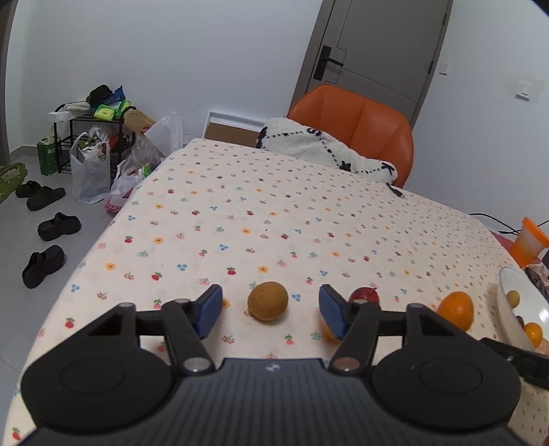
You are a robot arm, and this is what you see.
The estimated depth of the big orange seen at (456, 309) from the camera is 0.176 meters.
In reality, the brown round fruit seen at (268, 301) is 0.027 meters wide.
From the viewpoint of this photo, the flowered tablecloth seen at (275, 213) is 0.280 meters away.
